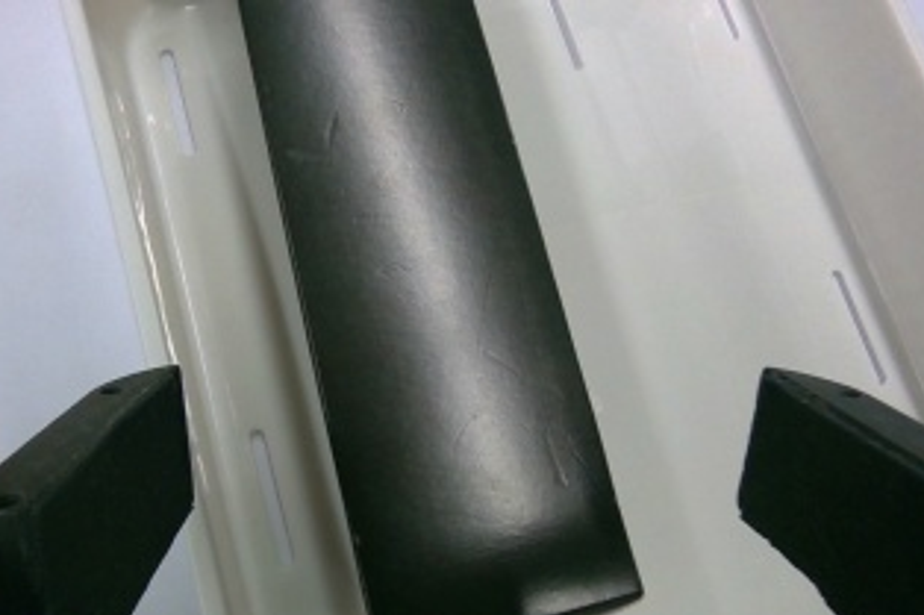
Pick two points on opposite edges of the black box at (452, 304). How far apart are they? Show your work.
True size ≈ 4.8 cm
Edge pixels: (307, 337), (554, 282)
Size in the image = sqrt((554 - 307)^2 + (337 - 282)^2) = 253 px
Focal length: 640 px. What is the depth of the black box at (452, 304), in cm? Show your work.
Distance = focal length * true size / size in the image = 640 * 4.8 / 253 = 12.1 cm
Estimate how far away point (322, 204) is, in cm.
12.2
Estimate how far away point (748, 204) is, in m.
0.189
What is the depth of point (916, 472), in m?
0.067
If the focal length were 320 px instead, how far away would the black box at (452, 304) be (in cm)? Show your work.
Distance = focal length * true size / size in the image = 320 * 4.8 / 253 = 6.1 cm
